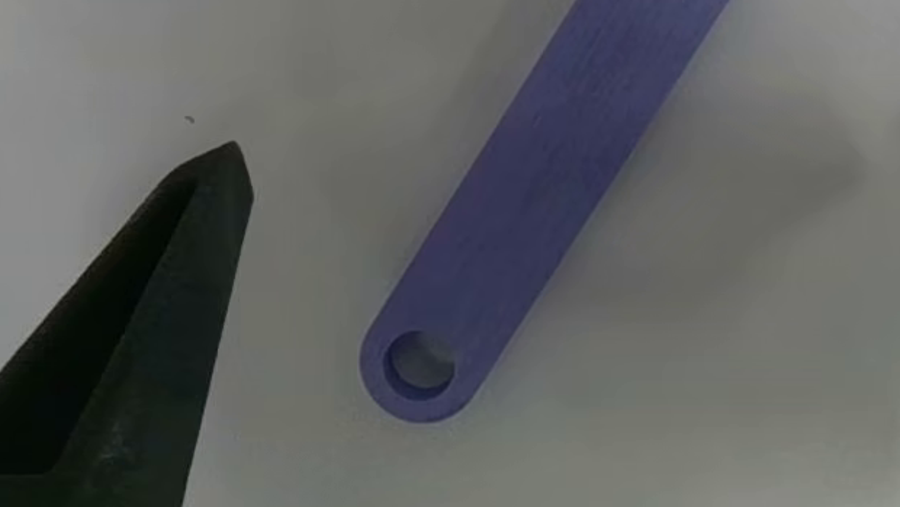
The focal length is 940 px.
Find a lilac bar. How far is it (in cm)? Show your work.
Position in the image: (649, 5)
Edges: (505, 112), (611, 180)
Apparent size = √((611 − 505)² + (180 − 112)²) = 126 px
Actual size ≈ 1.8 cm
Distance = focal length × actual size / apparent size = 940 × 1.8 / 126 = 13.4 cm
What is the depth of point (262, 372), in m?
0.144
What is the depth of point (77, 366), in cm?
8.7
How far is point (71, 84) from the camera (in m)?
0.143
